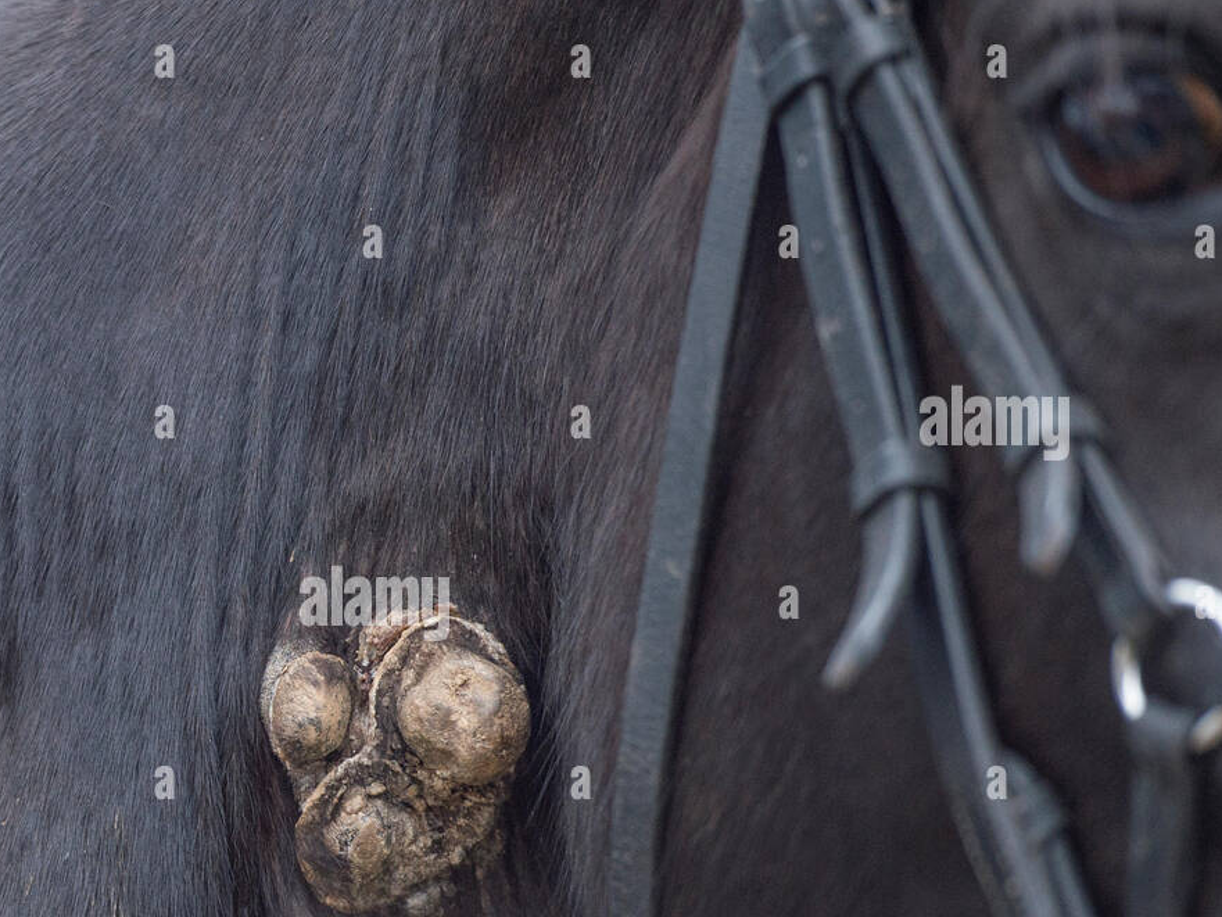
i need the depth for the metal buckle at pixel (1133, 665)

The metal buckle at pixel (1133, 665) sits about 55.6 centimetres away.

